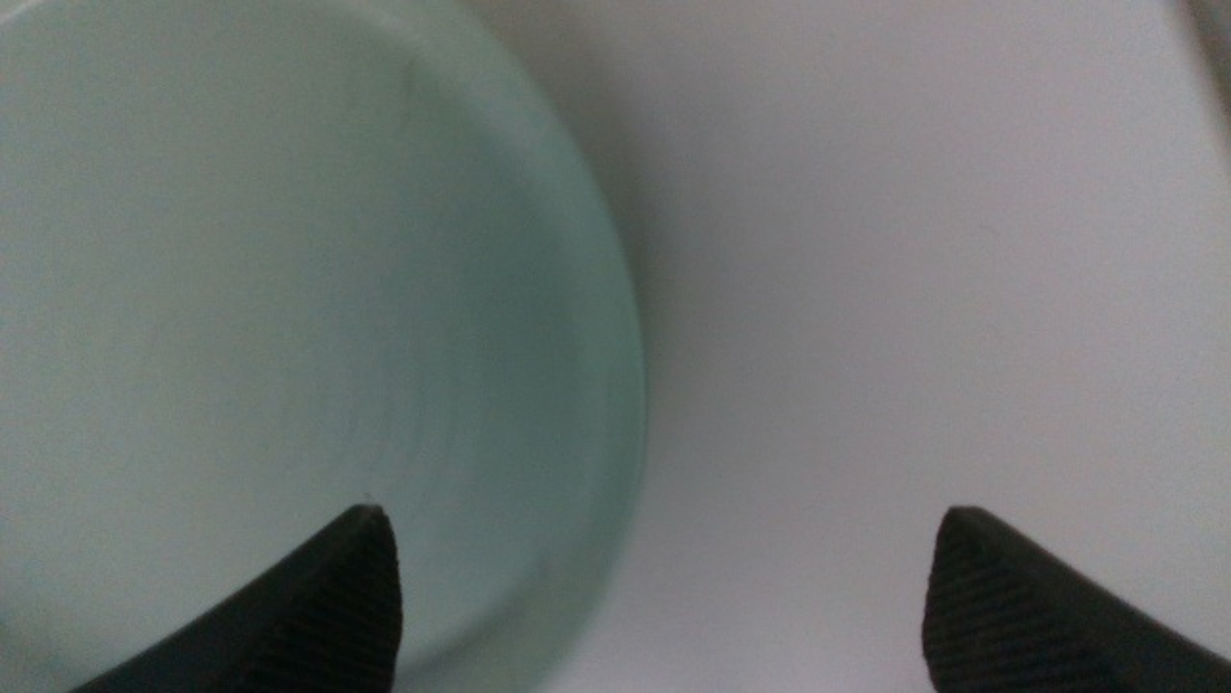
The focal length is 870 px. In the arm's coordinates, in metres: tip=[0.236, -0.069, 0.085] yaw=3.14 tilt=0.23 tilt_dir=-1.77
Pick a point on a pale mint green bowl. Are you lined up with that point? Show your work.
Pale mint green bowl: pixel (289, 330)
Spot straight below the gripper: (627, 460)
Error right in the image ≈ -0.073 m
Error up in the image ≈ 0.028 m
Image right, in the arm's axes = (cos(yaw), sin(yaw)) = (cos(3.14), sin(3.14)) = (-1.000, 0.002)
Image up, in the arm's axes = (-sin(yaw), cos(yaw)) = (-0.002, -1.000)
Move = error right × image right + error up × image up = -0.073 × (-1.000, 0.002) + 0.028 × (-0.002, -1.000) = (0.073, -0.028) m
New position = tip + move = (0.236, -0.069) + (0.073, -0.028) = (0.309, -0.097) m
Length of the move = √(0.073² + (-0.028)²) = 0.078 m
Lined up (within 0.02 m)? 0.078 ≥ 0.02, so no
